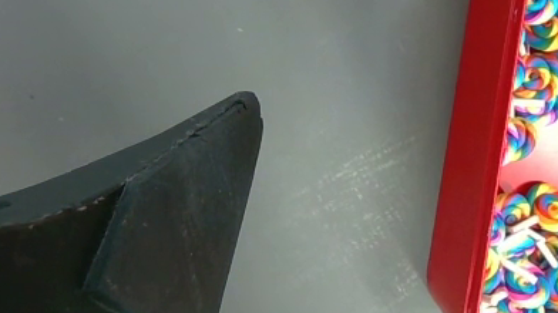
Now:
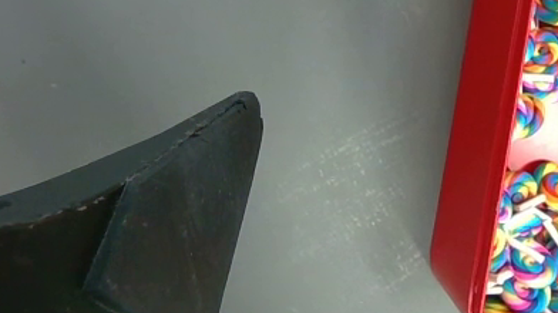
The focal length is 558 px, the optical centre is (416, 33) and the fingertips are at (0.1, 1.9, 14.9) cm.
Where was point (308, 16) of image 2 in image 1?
[305, 43]
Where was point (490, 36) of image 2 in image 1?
[481, 62]
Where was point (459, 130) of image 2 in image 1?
[454, 152]
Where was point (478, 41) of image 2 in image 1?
[471, 66]
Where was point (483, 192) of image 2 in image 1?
[477, 211]
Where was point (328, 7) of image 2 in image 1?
[325, 32]
